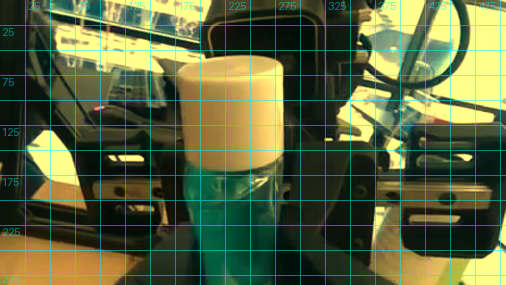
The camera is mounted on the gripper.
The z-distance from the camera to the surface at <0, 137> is 49.0 centimeters.
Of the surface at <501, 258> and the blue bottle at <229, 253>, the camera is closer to the blue bottle at <229, 253>.
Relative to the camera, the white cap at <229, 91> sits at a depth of 8.1 centimeters.
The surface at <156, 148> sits 19.2 centimeters from the camera.
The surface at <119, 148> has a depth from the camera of 17.9 centimeters.
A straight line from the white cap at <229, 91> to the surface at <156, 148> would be 11.9 centimeters long.
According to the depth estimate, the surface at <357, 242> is 16.4 centimeters from the camera.
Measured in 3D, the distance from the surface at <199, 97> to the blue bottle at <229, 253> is 3.7 centimeters.
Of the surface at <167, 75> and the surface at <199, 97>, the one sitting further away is the surface at <167, 75>.
